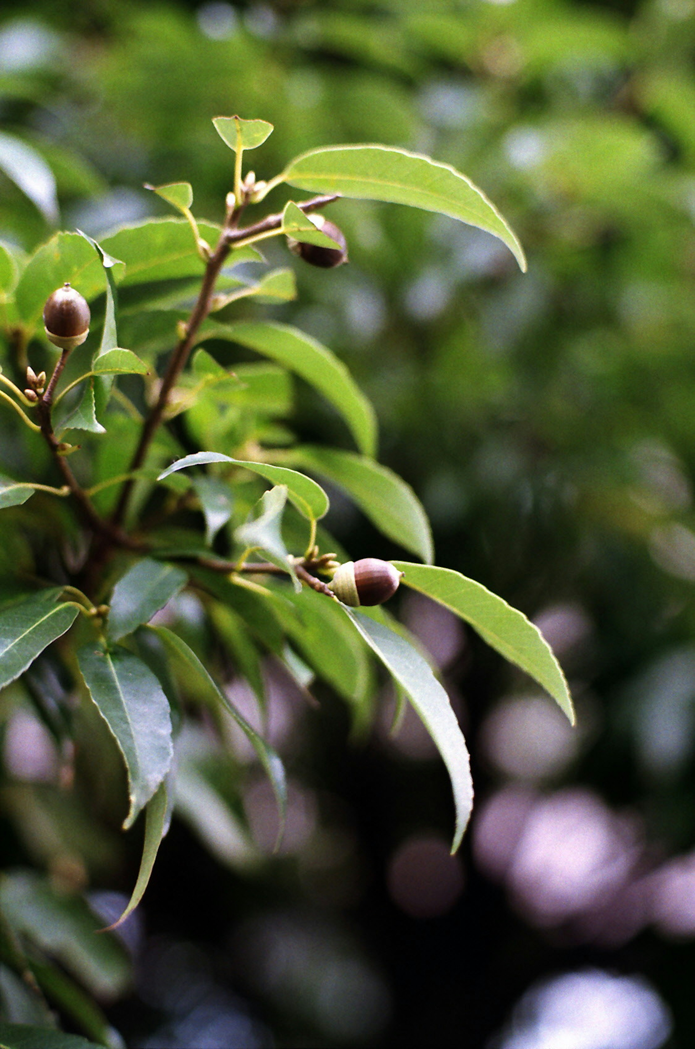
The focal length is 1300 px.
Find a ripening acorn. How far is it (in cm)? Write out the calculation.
Position in the image: (365, 581)
Edges: (328, 585), (402, 575)
Size in the image = √((402 - 328)² + (585 - 575)²) = 75 px
Physical size ≈ 1.9 cm
Distance = focal length × physical size / size in the image = 1300 × 1.9 / 75 = 32.9 cm
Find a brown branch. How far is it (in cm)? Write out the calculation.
Position in the image: (196, 322)
Edges: (111, 520), (319, 196)
Size in the image = √((319 - 111)² + (520 - 196)²) = 385 px
Physical size ≈ 11.1 cm
Distance = focal length × physical size / size in the image = 1300 × 11.1 / 385 = 37.5 cm
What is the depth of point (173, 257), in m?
0.40
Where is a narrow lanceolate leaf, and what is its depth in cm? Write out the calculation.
Position in the image: (399, 185)
Edges: (297, 157), (513, 231)
Size in the image = √((513 - 297)² + (231 - 157)²) = 228 px
Physical size ≈ 6.3 cm
Distance = focal length × physical size / size in the image = 1300 × 6.3 / 228 = 35.9 cm
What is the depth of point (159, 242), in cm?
39.2
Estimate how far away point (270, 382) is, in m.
0.45
